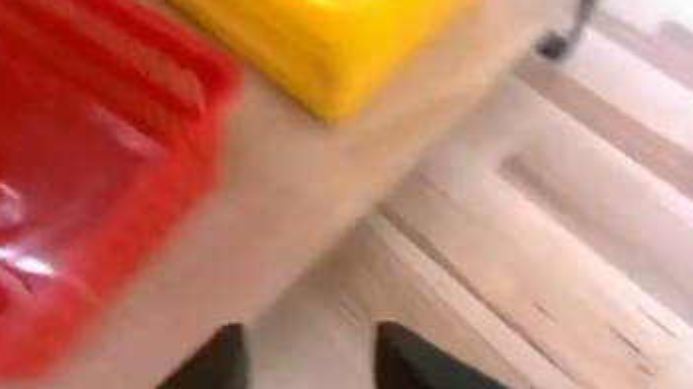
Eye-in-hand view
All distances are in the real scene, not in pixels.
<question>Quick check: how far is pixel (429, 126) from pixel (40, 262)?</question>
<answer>14.1 centimeters</answer>
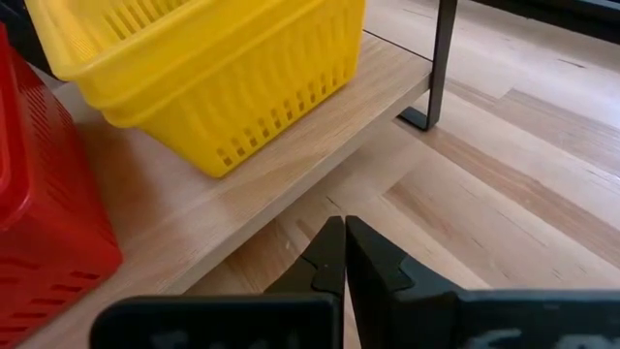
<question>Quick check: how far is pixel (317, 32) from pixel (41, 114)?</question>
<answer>12.4 centimeters</answer>
